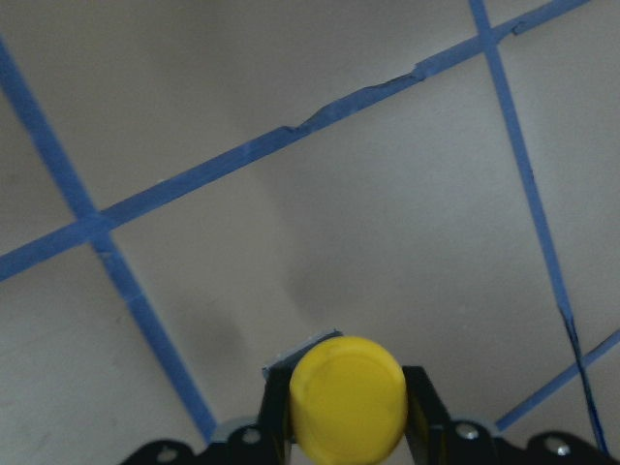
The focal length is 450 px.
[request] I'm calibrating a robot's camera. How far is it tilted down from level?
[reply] 70°.
